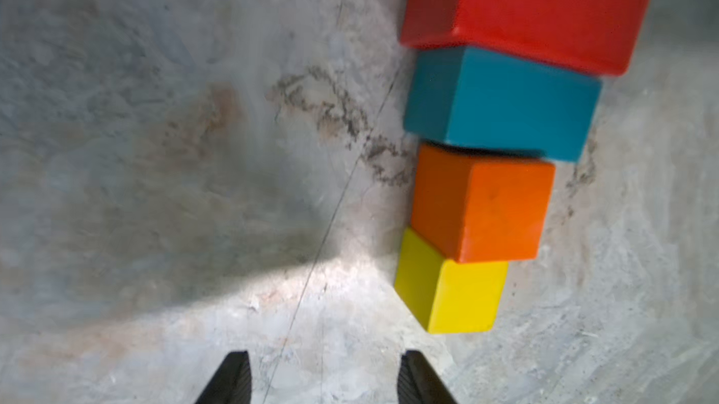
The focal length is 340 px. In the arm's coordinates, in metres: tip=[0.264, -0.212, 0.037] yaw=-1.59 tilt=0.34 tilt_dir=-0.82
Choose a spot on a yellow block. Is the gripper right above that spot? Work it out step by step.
Yellow block: pixel (452, 289)
Spot straight below the gripper: (301, 302)
Error right in the picture: about 0.044 m
Error up in the picture: about 0.012 m
Picture right, in the arm's axes = (cos(yaw), sin(yaw)) = (cos(-1.59), sin(-1.59)) = (-0.019, -1.000)
Picture up, in the arm's axes = (-sin(yaw), cos(yaw)) = (1.000, -0.019)
Move = error right * picture right + error up * picture up = 0.044 * (-0.019, -1.000) + 0.012 * (1.000, -0.019) = (0.011, -0.044) m
Goal = tip + move = (0.264, -0.212) + (0.011, -0.044) = (0.275, -0.256) m
Distance to move = sqrt(0.011^2 + (-0.044)^2) = 0.045 m
Lined up (within 0.02 m)? 0.045 >= 0.02, so no
